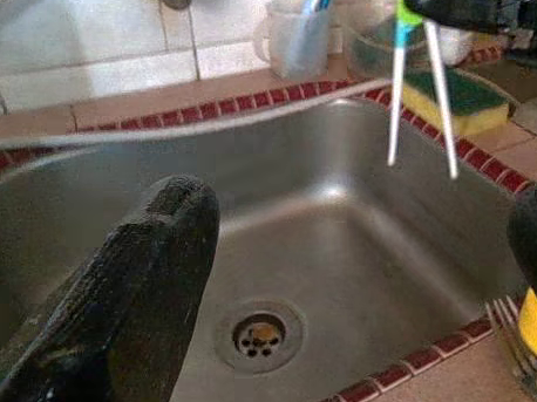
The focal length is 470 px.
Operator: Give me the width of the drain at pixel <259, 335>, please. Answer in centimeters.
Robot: roughly 8.1 centimeters
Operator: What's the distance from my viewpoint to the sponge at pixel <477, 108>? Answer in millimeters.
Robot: roughly 443 millimeters
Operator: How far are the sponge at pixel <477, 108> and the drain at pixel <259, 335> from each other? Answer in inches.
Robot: roughly 11.7 inches
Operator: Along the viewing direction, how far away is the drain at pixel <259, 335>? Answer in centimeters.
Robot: roughly 44.8 centimeters
